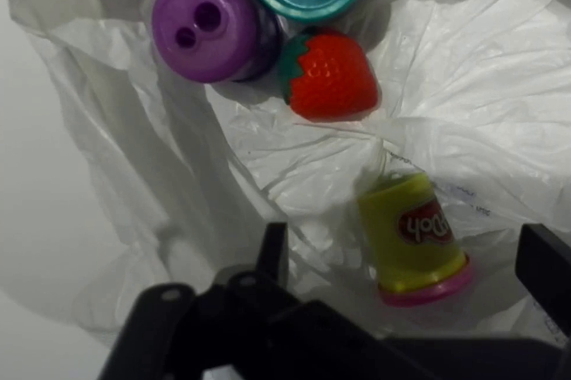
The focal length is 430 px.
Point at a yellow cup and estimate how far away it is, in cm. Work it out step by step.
Pixel: (419, 256)
Edges: (369, 243), (447, 222)
Size in the image = sqrt((447 - 369)^2 + (243 - 222)^2) = 81 px
Physical size ≈ 4.1 cm
Depth = focal length * physical size / size in the image = 430 * 4.1 / 81 = 21.8 cm
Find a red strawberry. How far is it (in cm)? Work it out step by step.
Pixel: (330, 92)
Edges: (280, 83), (367, 64)
Size in the image = sqrt((367 - 280)^2 + (83 - 64)^2) = 89 px
Physical size ≈ 4.2 cm
Depth = focal length * physical size / size in the image = 430 * 4.2 / 89 = 20.3 cm
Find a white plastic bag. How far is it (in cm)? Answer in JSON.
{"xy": [533, 63], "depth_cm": 21.5}
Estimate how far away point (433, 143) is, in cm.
22.8
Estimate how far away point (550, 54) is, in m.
0.213
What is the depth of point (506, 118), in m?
0.222
